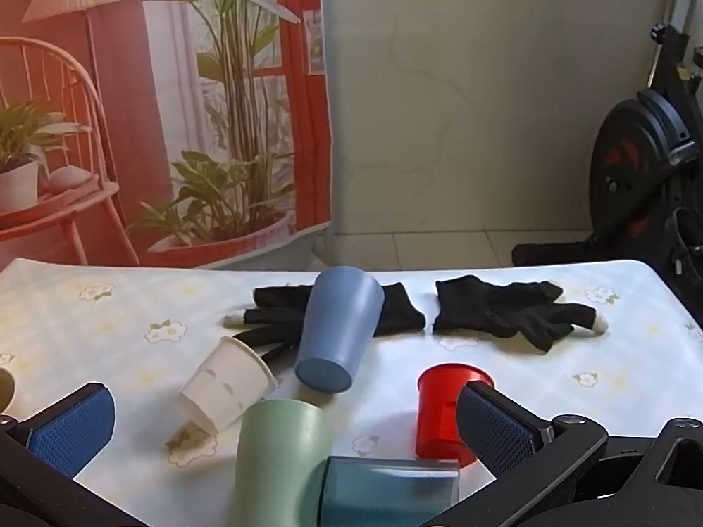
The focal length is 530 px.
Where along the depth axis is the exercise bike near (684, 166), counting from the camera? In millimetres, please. 881 millimetres
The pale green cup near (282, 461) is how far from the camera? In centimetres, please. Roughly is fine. 34 centimetres
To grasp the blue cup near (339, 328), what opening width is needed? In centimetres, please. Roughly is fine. 6 centimetres
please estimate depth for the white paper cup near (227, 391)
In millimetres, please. 420 millimetres
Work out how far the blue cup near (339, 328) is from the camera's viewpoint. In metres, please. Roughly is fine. 0.46 metres
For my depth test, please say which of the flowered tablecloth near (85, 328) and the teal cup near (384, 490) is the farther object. the flowered tablecloth
